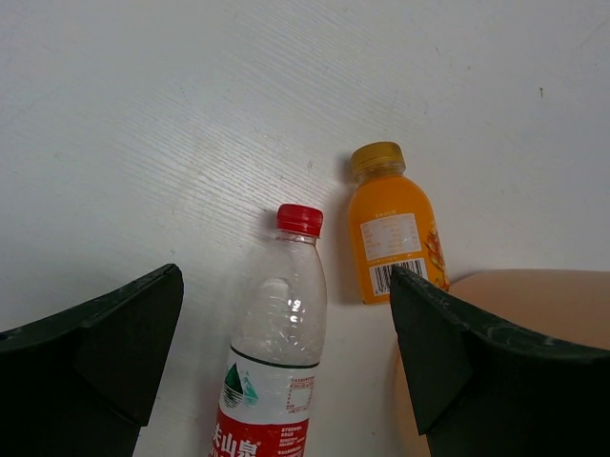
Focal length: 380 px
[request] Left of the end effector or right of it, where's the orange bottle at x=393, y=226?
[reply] Easy: right.
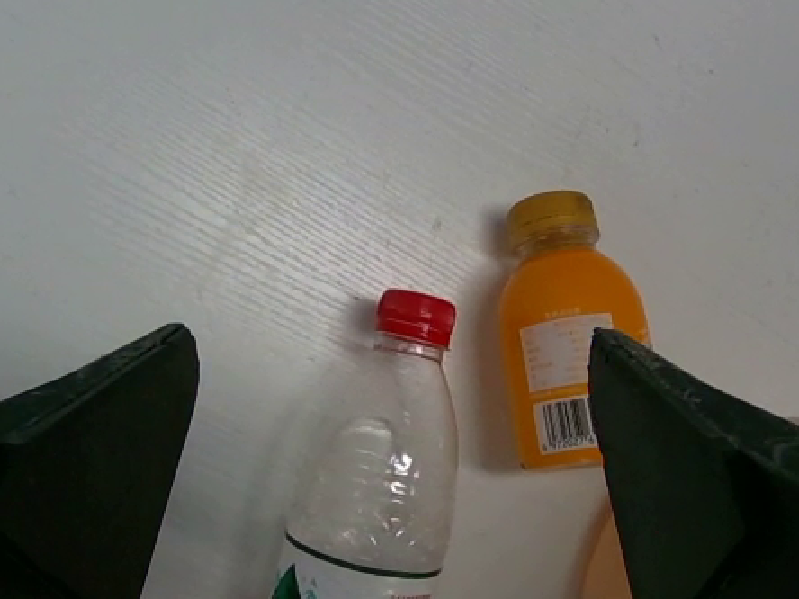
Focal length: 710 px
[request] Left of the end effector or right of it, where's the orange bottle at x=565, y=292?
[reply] Easy: right.
